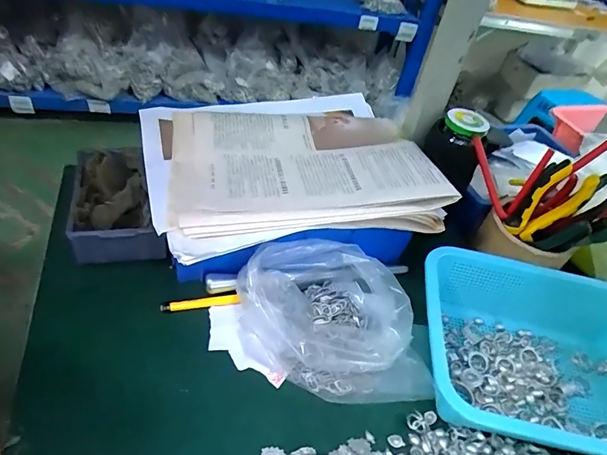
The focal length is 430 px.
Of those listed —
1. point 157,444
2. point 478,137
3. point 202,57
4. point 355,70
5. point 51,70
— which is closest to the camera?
point 157,444

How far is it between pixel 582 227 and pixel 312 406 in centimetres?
31.2

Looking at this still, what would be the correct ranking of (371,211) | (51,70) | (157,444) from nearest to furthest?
(157,444)
(371,211)
(51,70)

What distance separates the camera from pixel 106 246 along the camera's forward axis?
0.445 meters

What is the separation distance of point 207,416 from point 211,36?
191.3cm

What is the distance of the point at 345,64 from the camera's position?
184.6cm

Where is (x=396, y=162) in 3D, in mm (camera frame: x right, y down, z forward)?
(102, -71, 467)

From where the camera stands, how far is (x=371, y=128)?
54.2 centimetres

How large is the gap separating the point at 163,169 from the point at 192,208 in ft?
0.258

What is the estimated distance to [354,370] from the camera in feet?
1.316

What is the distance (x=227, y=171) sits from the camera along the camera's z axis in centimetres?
43.0

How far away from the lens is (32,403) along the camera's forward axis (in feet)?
1.154

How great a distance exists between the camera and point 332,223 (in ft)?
1.339

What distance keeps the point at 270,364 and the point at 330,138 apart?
273 millimetres

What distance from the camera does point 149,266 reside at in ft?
1.543

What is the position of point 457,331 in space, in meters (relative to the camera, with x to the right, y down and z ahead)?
(0.168, 0.114, 0.465)

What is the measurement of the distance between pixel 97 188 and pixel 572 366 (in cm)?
56.1

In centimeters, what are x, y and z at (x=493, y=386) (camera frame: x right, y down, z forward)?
(18.9, 15.9, 42.4)

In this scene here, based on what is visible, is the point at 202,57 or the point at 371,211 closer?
the point at 371,211

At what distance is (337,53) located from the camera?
1.806m

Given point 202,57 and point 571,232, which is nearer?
point 571,232

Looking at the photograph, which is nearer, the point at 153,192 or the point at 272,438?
the point at 272,438

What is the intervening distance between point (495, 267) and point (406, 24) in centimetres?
146.5
